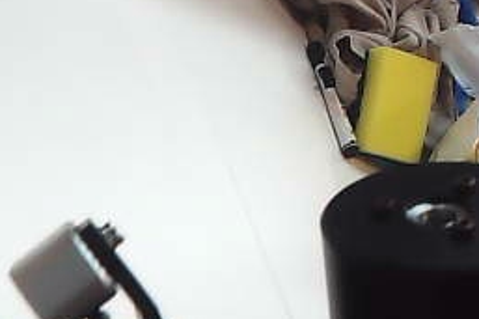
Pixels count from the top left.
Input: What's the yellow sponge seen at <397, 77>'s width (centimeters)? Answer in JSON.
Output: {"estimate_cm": 7.1}
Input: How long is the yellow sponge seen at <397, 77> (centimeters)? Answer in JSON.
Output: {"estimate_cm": 10.2}
